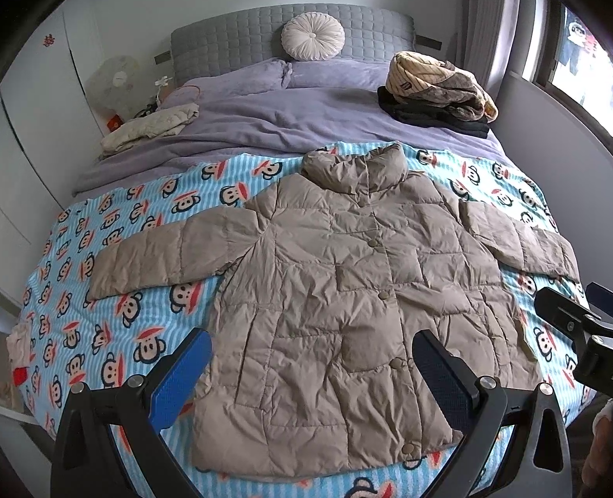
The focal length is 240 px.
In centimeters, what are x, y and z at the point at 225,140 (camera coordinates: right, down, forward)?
(-25.2, -34.0, 66.4)

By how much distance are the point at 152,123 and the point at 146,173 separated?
26.6 centimetres

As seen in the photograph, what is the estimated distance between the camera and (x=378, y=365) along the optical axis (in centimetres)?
28.3

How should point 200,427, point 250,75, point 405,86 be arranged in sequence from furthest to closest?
point 250,75 > point 405,86 > point 200,427

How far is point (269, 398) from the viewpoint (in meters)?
0.270

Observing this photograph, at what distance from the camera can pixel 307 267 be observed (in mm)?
389

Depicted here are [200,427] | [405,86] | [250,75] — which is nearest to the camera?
[200,427]

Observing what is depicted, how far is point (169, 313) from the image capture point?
0.381 metres

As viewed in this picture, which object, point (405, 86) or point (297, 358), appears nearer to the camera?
point (297, 358)

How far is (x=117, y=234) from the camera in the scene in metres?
0.497

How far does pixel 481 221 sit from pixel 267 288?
470 mm

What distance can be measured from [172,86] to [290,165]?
149.0 cm

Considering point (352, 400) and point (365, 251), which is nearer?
point (352, 400)

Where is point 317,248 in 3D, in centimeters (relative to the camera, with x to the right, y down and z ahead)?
(1.9, 0.0, 41.4)

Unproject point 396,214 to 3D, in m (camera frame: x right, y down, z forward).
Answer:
(0.179, -0.071, 0.452)

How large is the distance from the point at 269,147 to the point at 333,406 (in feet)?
2.099

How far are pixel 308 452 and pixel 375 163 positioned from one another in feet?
1.744

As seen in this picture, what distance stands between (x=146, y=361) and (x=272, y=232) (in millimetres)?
335

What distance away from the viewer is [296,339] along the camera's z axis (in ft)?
1.051

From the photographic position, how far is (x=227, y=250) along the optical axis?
1.371 feet

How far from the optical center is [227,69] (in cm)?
121.2

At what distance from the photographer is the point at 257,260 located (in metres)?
0.403

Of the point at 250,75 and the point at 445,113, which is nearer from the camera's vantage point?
the point at 445,113
